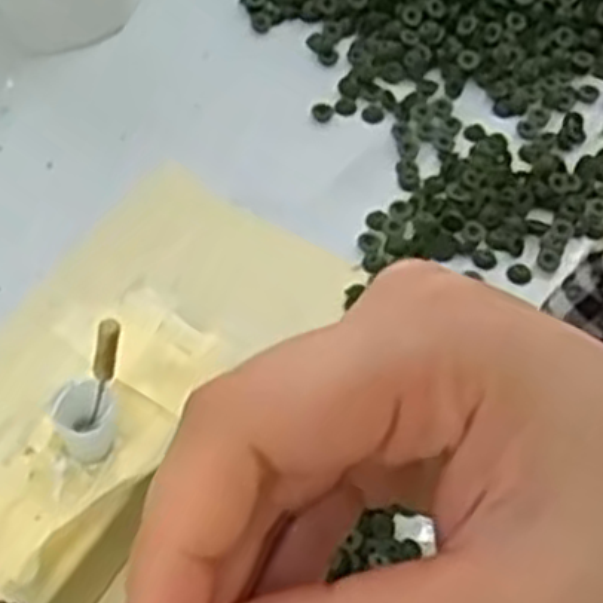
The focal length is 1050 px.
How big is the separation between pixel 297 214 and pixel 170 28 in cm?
9.1

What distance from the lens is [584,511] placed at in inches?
6.89

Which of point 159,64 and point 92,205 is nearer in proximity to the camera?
point 92,205

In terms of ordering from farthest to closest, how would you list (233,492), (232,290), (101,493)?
1. (232,290)
2. (101,493)
3. (233,492)

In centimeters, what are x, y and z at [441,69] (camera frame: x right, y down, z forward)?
(4.7, -7.8, 35.7)

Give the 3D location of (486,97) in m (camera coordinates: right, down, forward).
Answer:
(0.061, -0.067, 0.353)

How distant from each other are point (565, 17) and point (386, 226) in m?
0.108

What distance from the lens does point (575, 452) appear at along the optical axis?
0.575ft

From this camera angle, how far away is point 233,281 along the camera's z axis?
1.001 feet

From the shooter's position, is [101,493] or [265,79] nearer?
[101,493]

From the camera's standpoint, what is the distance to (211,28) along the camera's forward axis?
368 mm

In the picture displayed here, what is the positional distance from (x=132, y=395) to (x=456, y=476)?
94 mm

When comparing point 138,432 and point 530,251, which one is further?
point 530,251

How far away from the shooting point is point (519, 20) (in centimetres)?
36.5

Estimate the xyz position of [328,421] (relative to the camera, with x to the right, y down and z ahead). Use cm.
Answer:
(0.4, 1.9, 16.6)

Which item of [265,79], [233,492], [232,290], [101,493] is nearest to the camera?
[233,492]

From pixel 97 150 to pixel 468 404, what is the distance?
19.6 centimetres

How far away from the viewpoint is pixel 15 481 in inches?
9.12

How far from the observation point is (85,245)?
0.310 metres

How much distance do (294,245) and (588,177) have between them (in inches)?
3.79

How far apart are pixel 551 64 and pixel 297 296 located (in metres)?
0.129

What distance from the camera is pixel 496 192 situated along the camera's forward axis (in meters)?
0.324

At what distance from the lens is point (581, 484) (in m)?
0.175
